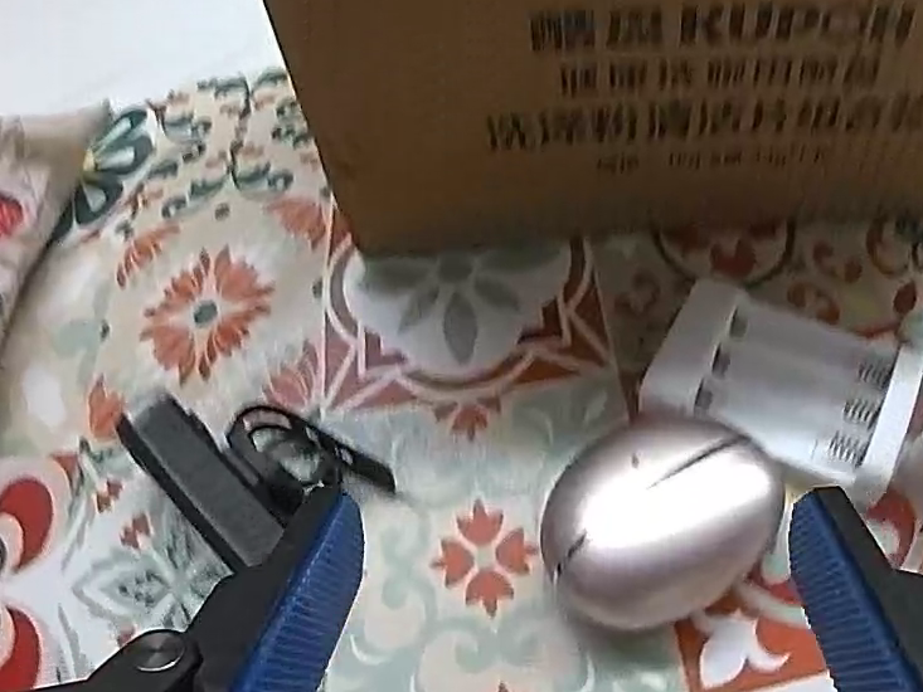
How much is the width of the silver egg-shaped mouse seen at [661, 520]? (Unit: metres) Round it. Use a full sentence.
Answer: The silver egg-shaped mouse seen at [661, 520] measures 0.06 metres across.
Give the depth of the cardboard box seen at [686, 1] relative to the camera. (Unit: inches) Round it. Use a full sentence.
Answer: The cardboard box seen at [686, 1] is at a depth of 7 inches.
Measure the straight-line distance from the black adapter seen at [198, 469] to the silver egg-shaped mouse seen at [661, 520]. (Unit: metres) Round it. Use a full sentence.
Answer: The straight-line distance between the black adapter seen at [198, 469] and the silver egg-shaped mouse seen at [661, 520] is 0.12 metres.
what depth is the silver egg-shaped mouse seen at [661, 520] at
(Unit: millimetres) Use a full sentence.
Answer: From the viewpoint of this photo, the silver egg-shaped mouse seen at [661, 520] is 174 millimetres away.
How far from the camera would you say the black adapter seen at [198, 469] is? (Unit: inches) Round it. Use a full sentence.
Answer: The depth of the black adapter seen at [198, 469] is 7 inches.
